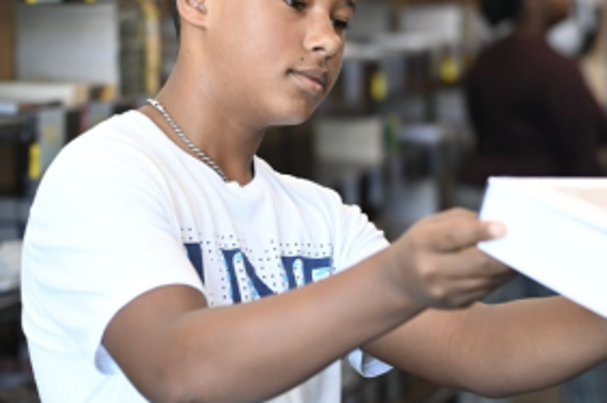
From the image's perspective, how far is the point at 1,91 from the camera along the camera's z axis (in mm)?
4016

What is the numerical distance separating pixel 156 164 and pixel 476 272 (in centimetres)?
54

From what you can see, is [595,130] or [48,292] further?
[595,130]

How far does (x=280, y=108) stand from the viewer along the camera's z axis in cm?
169

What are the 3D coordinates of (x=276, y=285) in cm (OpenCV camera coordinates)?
(-3, 9, 172)

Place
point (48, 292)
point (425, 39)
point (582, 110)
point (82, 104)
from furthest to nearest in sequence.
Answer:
1. point (425, 39)
2. point (582, 110)
3. point (82, 104)
4. point (48, 292)

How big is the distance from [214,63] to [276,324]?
0.53 metres

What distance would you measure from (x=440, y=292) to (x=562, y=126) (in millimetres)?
4836

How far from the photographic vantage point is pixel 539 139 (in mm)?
6051

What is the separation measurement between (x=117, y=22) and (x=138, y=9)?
0.40 feet

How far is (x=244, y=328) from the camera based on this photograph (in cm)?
127

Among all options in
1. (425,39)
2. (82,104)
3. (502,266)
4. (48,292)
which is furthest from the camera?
(425,39)

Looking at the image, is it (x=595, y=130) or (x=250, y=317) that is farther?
(x=595, y=130)

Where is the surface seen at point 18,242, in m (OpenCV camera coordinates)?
(-0.68, 0.10, 3.94)

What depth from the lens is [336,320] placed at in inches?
48.7

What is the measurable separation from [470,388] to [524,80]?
434cm

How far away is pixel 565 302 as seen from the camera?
5.36 ft

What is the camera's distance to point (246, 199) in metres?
1.74

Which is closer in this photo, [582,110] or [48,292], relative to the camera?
[48,292]

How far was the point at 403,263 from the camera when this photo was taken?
3.87 ft

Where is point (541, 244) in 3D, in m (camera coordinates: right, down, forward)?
(0.16, 0.03, 1.09)

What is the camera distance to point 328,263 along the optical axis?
1811 mm

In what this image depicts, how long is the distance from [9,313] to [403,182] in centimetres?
318
